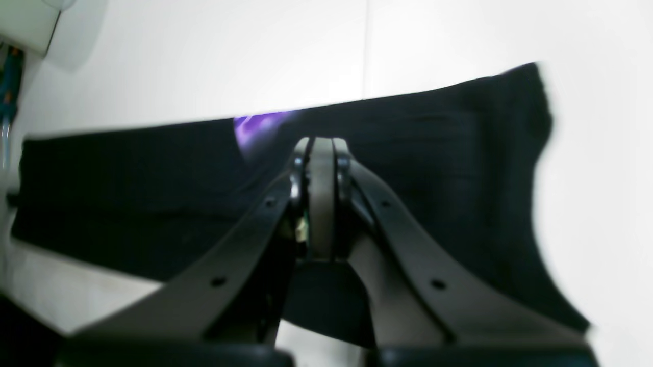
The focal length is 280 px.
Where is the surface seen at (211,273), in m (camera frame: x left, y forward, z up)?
(0.025, 0.061, -0.020)

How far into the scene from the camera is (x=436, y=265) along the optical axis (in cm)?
6.3

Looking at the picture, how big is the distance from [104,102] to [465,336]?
1.732 feet

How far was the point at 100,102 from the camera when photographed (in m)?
0.414

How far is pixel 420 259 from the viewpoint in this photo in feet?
0.212

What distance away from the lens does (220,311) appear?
0.165ft

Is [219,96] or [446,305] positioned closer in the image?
[446,305]

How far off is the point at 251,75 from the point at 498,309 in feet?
1.018

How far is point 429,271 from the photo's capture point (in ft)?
0.199

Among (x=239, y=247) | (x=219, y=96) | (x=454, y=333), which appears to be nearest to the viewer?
(x=454, y=333)

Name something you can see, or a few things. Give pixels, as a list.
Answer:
- cloth [127,194]

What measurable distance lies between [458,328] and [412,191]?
152 millimetres

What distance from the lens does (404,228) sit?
7.5cm

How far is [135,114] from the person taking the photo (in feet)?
1.223

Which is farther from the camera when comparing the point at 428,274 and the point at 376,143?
the point at 376,143

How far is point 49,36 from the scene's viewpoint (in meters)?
0.522

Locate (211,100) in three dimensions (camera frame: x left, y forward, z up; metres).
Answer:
(0.132, 0.319, 0.095)

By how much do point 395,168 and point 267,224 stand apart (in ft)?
0.458
